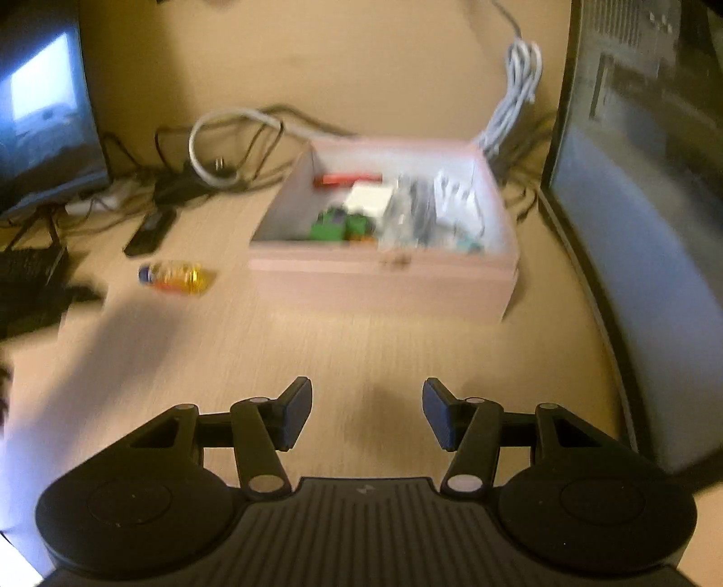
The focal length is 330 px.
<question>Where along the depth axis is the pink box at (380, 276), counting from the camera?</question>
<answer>234 millimeters</answer>
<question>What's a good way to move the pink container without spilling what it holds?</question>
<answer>Keep it level while lifting.</answer>
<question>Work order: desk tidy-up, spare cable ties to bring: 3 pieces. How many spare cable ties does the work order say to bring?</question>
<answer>The work order says to bring 3 pieces.</answer>
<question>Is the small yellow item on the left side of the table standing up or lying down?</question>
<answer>It is lying down on its side.</answer>
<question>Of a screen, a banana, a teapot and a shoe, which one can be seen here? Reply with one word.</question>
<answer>Screen</answer>
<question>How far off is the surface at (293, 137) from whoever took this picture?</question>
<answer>410 millimeters</answer>
